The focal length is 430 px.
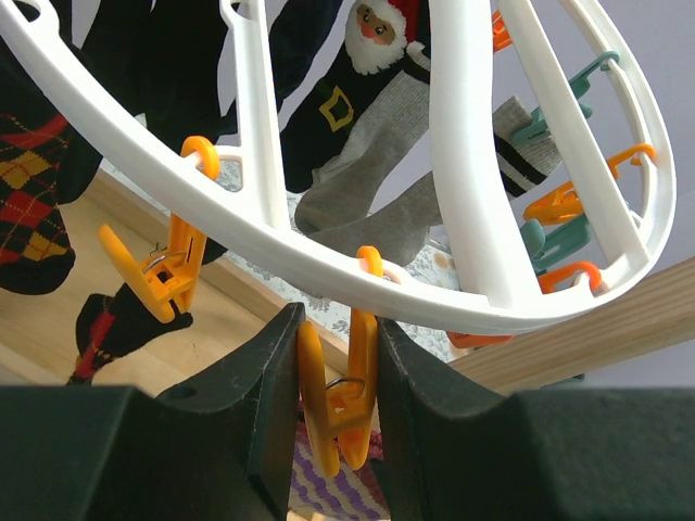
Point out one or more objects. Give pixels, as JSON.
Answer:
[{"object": "hanger", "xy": [462, 163]}]

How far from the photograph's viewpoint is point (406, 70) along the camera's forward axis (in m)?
0.323

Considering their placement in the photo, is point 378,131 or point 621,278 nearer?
point 621,278

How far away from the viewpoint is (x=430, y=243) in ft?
3.042

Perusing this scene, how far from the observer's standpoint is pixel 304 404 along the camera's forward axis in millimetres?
125

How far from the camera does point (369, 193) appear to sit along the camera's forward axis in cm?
39.7

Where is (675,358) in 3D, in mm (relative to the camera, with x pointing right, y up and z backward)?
(604, -169, -754)

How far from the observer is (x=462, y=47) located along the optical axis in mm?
154

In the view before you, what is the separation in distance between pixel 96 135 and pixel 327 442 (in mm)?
104

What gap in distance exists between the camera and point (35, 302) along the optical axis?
1.460ft

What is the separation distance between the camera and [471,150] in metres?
0.146

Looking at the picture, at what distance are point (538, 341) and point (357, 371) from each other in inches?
9.38

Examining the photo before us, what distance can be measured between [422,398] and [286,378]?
0.039 metres

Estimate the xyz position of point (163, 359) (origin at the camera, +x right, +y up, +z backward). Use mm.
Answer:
(-203, -110, -491)

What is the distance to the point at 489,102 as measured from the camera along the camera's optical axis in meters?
0.154

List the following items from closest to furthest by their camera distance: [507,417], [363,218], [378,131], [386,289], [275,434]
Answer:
[507,417] → [275,434] → [386,289] → [378,131] → [363,218]

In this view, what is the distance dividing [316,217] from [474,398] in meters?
0.372

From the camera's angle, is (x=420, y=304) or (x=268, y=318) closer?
(x=420, y=304)
